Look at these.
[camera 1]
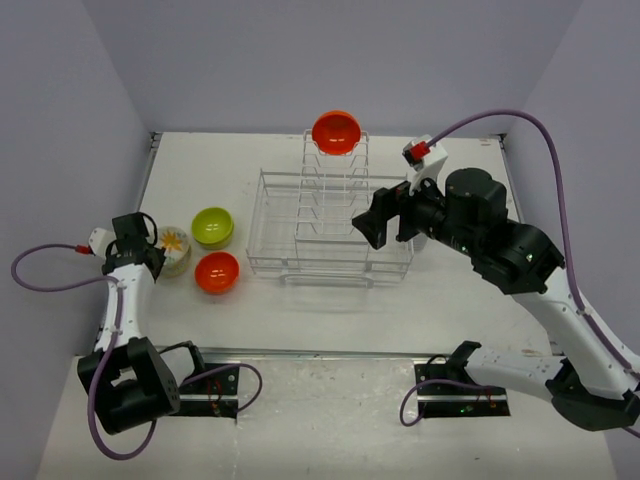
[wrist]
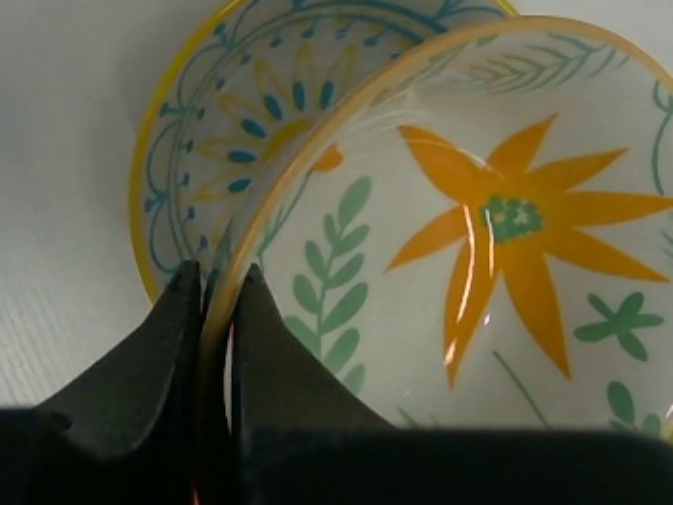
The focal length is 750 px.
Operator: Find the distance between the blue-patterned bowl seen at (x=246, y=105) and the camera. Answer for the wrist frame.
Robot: 21.5 cm
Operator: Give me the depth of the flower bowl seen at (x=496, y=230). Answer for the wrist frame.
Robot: 18.3 cm
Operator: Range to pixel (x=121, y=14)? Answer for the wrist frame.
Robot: 20.5 cm
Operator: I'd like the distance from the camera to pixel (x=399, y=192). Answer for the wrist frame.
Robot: 17.1 cm
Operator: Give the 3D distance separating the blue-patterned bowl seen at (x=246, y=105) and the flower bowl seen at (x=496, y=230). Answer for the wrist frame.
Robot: 8.1 cm
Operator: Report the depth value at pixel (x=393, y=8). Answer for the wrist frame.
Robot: 19.4 cm
